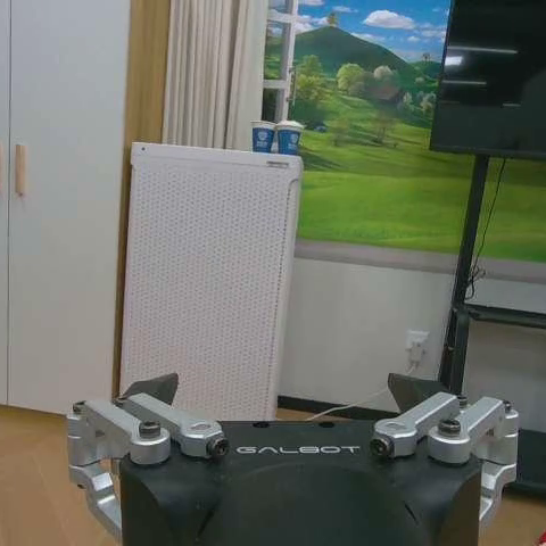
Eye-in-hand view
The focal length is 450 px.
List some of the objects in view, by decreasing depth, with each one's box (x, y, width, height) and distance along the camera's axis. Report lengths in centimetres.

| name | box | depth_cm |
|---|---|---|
| white power socket | [406, 330, 23, 36] | 189.2 |
| beige curtain | [163, 0, 105, 150] | 173.6 |
| blue paper cup | [251, 121, 24, 33] | 152.0 |
| blue paper cup | [276, 121, 28, 34] | 149.6 |
| white perforated cabinet | [121, 143, 180, 277] | 146.8 |

